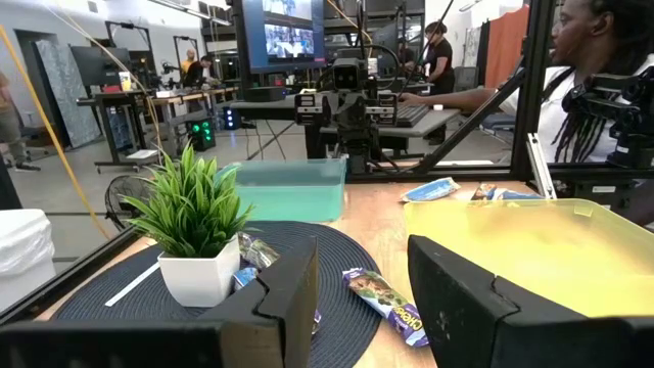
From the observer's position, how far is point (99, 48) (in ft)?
13.388

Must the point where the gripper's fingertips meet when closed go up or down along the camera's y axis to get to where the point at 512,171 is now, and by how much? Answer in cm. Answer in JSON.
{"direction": "up", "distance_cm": 5.6}

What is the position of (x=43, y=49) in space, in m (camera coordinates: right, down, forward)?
(-3.478, -1.675, 3.978)

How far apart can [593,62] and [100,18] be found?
5424 mm

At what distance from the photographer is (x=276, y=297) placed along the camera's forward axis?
0.066m

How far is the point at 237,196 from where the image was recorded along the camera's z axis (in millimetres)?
373

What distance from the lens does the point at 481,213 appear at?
475 mm

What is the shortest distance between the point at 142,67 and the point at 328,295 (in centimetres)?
466.0

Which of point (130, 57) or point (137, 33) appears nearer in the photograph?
point (130, 57)

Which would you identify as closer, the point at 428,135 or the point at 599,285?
the point at 599,285

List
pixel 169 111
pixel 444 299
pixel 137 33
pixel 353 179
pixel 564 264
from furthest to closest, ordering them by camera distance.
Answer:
pixel 137 33 > pixel 169 111 > pixel 353 179 > pixel 564 264 > pixel 444 299

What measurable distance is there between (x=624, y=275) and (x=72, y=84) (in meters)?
5.596

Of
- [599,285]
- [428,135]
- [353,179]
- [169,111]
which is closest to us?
[599,285]

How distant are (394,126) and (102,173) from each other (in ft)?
12.704

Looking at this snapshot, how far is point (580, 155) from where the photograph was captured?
797mm

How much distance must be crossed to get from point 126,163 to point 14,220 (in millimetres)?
2465

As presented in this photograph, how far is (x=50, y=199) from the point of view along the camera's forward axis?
3.066m

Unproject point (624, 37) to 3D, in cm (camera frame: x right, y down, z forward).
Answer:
(68.4, -34.8, 76.0)

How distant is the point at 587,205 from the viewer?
1.473 feet

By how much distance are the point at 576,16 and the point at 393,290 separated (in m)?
0.842

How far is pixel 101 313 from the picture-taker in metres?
0.372

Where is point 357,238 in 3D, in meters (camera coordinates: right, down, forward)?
(0.044, 0.081, 0.528)

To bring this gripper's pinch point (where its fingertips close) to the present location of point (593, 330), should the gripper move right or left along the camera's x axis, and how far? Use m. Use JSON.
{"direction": "right", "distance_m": 0.022}

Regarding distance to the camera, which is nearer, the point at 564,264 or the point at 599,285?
the point at 599,285

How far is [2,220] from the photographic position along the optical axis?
51.25 inches

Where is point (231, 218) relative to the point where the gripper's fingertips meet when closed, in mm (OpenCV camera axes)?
(-119, 15, 256)

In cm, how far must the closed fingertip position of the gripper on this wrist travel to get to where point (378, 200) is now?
57.0
